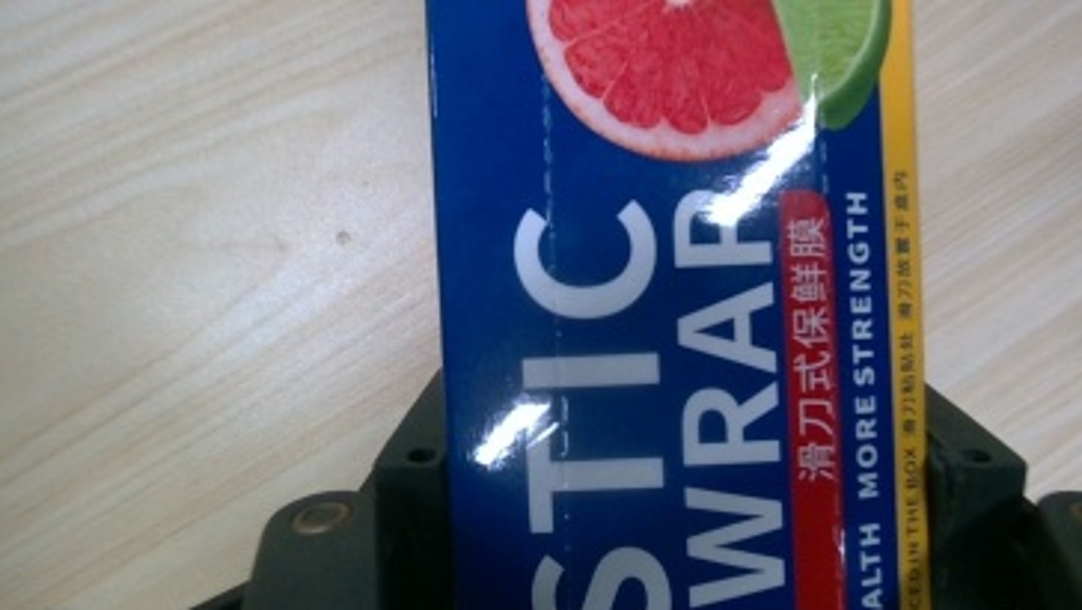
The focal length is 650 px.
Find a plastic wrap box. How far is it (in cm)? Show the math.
Position in the image: (673, 358)
Opposite edges: (445, 368), (923, 345)
Apparent span = √((923 − 445)² + (368 − 345)²) = 479 px
True span ≈ 5.2 cm
Depth = focal length × true span ÷ apparent span = 650 × 5.2 ÷ 479 = 7.1 cm
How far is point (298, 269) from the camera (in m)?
0.160
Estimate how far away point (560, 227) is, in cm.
6.8
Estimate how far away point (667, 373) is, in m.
0.069
